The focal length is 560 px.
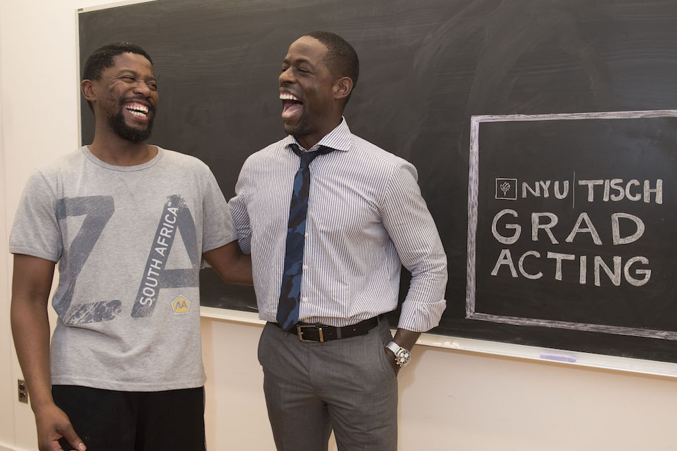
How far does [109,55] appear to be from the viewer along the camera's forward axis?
1.51 metres

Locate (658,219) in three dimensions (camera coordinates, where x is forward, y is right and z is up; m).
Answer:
(1.51, 0.89, 0.02)

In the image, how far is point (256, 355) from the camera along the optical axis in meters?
2.19

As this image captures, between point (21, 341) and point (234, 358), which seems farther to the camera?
point (234, 358)

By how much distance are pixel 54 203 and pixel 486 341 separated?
1283 mm

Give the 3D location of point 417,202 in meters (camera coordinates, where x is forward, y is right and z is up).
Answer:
(1.56, 0.22, 0.06)

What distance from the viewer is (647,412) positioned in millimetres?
1575

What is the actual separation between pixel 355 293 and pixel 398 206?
0.27 meters

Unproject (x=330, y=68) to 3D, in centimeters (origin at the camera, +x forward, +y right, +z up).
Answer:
(158, -2, 44)

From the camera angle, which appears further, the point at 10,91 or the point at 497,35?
the point at 10,91

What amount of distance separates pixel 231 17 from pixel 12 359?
1931 mm

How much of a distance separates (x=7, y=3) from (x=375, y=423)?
8.15 ft

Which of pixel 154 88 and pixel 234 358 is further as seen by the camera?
pixel 234 358

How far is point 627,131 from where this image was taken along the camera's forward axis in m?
1.53

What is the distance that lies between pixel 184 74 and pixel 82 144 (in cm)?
60

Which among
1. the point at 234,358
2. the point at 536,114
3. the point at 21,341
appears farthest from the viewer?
the point at 234,358

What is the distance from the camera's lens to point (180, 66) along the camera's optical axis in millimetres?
2204

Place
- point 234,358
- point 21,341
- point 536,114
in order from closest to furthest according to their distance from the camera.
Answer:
point 21,341 < point 536,114 < point 234,358

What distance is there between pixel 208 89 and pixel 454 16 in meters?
0.97

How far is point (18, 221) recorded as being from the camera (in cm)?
136

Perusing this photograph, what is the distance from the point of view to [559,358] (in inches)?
64.2

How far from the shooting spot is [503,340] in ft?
5.63

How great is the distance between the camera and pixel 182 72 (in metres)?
2.20
